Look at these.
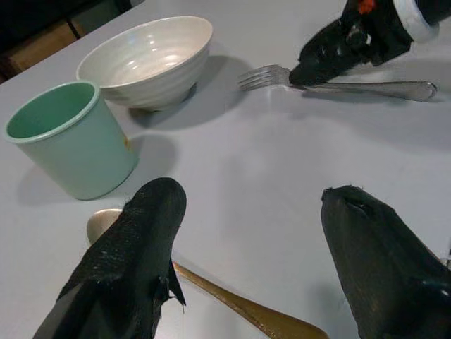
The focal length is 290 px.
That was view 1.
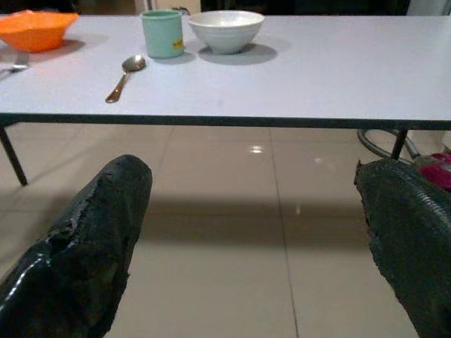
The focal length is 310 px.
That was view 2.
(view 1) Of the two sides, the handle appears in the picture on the right.
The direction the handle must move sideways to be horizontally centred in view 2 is right.
